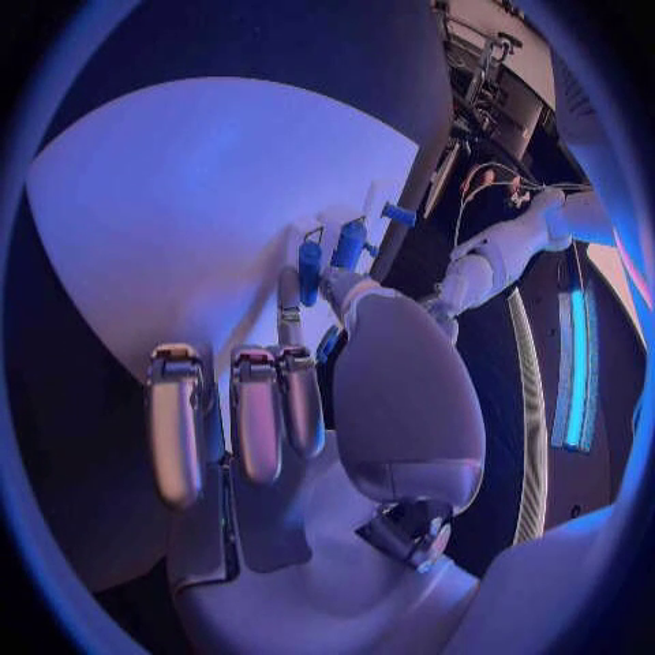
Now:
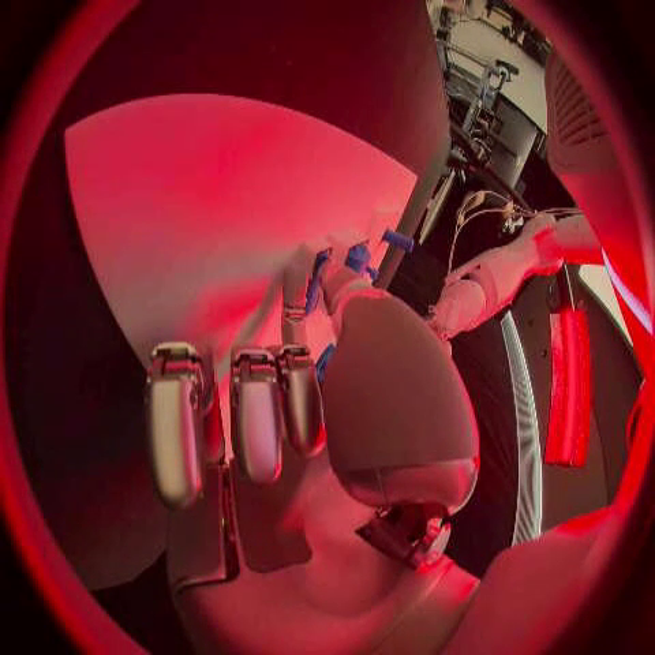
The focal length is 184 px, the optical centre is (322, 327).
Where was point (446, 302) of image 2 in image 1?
[452, 278]
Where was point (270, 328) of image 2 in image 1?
[264, 319]
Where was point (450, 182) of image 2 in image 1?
[455, 154]
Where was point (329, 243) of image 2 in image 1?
[320, 222]
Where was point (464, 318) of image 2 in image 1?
[471, 294]
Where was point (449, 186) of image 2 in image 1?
[453, 158]
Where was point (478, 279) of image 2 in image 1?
[485, 253]
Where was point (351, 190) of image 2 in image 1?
[346, 165]
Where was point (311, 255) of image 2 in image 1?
[301, 237]
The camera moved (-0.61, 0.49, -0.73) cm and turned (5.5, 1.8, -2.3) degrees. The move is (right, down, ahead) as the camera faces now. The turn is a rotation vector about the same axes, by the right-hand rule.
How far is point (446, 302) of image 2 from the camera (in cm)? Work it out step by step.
Match in image 1: (452, 278)
Lens distortion: too large to triangulate
Depth by eye ≈ 34.8 cm
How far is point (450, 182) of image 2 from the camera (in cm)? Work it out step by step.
Match in image 1: (455, 154)
Lens distortion: too large to triangulate
Depth by eye ≈ 114.6 cm
